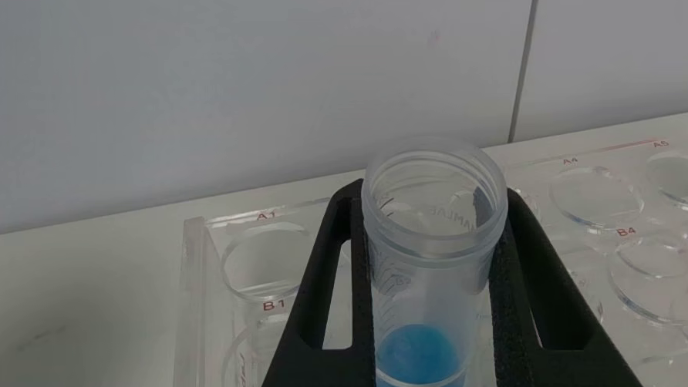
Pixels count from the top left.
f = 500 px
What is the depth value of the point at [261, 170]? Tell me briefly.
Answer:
Close to 29.9 cm.
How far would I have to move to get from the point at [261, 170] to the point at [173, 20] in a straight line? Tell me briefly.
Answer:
Around 9.8 cm.
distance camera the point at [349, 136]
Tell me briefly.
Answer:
About 29.5 cm from the camera.
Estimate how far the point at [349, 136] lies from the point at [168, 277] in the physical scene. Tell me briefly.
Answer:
Estimated: 12.6 cm.
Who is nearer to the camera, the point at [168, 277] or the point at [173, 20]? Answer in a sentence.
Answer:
The nearer one is the point at [173, 20].
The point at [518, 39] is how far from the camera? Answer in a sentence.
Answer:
It's about 27.2 cm away.
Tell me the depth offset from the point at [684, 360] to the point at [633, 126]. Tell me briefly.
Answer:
Something like 13.0 cm.
